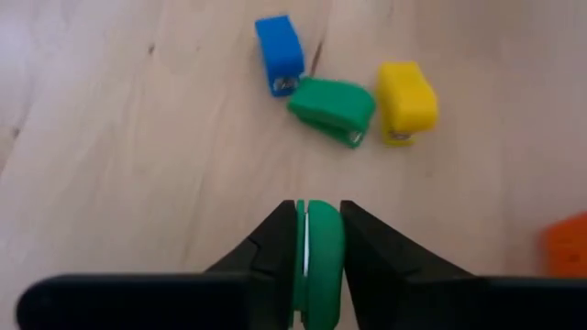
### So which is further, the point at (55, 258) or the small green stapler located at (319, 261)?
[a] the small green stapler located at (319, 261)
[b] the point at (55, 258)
[b]

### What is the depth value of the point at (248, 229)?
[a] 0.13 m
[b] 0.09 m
[a]

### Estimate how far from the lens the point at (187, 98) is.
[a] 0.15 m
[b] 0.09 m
[a]

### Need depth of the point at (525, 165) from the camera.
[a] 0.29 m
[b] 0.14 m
[b]

